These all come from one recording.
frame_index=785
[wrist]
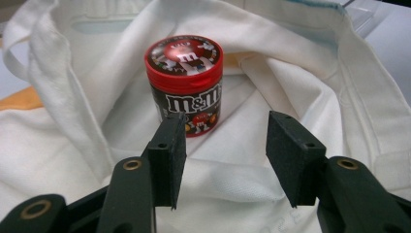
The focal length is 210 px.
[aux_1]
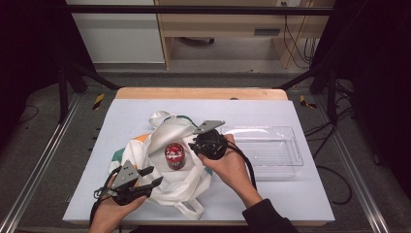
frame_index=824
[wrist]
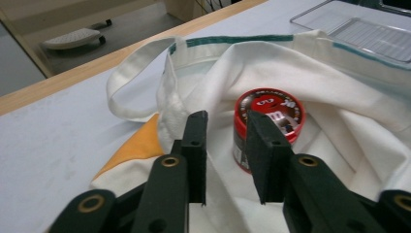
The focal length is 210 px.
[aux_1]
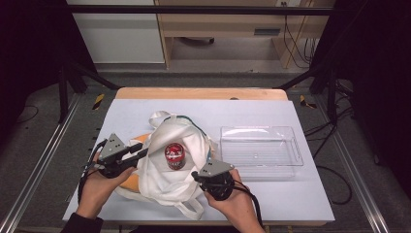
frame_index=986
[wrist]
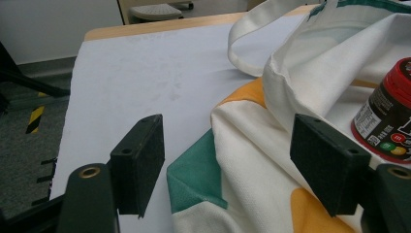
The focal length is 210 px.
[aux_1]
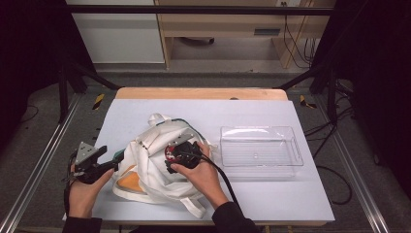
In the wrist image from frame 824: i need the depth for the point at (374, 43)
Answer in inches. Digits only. 15.0
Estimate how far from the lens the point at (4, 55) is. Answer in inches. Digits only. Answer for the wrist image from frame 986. 39.2
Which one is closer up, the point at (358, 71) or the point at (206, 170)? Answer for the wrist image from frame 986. point at (206, 170)
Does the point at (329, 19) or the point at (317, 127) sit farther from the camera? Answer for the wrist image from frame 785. point at (329, 19)
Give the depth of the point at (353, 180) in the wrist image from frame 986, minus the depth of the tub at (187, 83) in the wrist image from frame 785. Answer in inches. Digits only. -3.4
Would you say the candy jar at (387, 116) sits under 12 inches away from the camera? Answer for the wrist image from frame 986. yes
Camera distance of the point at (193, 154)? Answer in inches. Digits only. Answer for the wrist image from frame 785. 7.1
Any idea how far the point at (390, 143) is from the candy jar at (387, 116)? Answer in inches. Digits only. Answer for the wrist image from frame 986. 1.0
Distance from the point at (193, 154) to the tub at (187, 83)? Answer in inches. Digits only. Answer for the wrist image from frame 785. 2.5
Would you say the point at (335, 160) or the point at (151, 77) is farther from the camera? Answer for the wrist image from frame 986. point at (151, 77)
